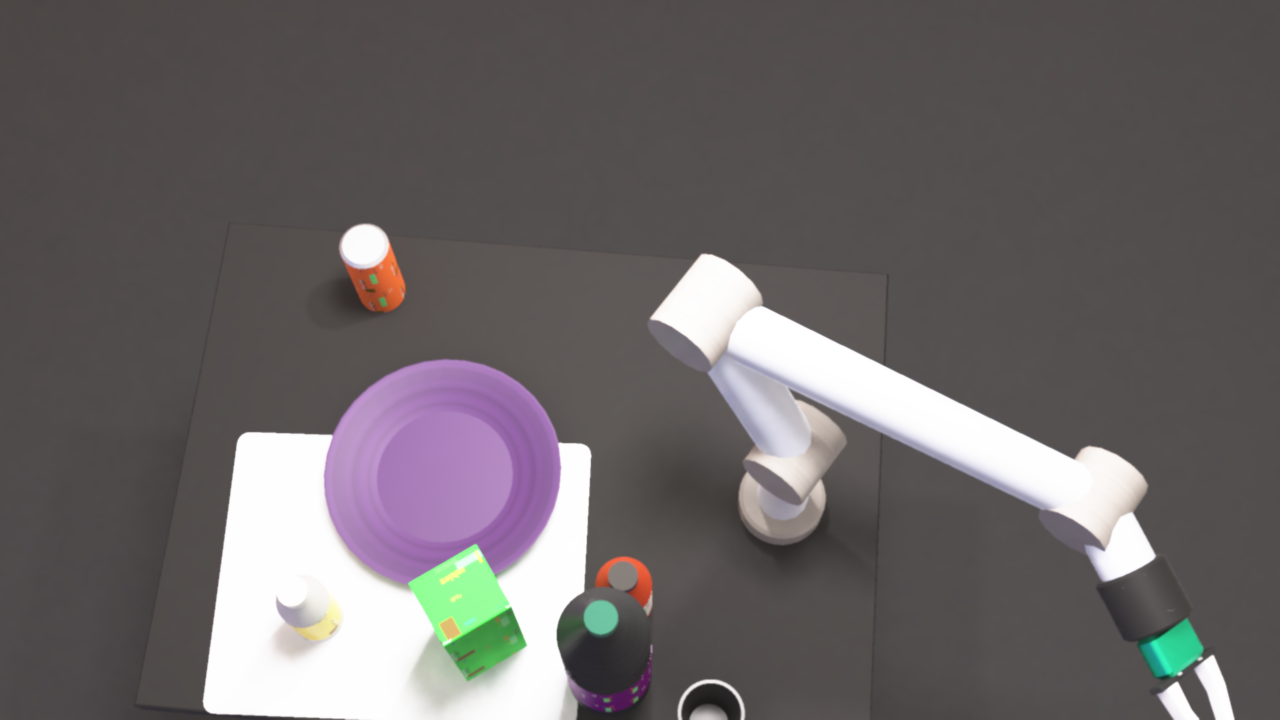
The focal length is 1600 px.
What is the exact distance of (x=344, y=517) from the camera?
173.2 centimetres

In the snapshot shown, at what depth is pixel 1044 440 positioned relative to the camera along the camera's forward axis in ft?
8.621

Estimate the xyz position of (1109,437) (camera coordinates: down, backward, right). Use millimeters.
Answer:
(128, -2628, 772)

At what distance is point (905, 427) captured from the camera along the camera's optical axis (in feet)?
4.729

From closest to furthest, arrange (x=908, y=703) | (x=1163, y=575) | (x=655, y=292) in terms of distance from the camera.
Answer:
(x=1163, y=575)
(x=655, y=292)
(x=908, y=703)

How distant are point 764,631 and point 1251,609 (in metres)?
1.177

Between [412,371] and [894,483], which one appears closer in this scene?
[412,371]

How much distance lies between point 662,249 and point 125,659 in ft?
3.616

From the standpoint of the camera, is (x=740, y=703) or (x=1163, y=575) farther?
(x=740, y=703)

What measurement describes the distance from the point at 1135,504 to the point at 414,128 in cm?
168.7

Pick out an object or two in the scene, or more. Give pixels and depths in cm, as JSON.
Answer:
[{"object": "box", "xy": [469, 613], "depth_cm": 150.3}, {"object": "bottle", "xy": [309, 608], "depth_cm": 160.1}]

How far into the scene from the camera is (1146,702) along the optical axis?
2479 mm

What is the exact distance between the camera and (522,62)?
288.3 cm

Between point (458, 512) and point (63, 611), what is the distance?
109.5 centimetres

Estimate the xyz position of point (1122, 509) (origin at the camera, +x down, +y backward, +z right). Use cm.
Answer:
(13.9, -148.4, 44.8)

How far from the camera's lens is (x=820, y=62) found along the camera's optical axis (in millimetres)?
2878

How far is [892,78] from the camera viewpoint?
2.865m

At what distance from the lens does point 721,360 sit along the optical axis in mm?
1423
